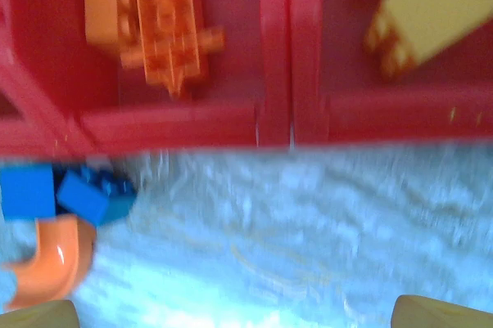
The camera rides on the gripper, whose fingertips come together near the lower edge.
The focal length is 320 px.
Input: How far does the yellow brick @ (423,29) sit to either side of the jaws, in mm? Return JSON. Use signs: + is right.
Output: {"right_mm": 81}
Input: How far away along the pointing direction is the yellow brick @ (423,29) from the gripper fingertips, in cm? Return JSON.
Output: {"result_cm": 8.2}
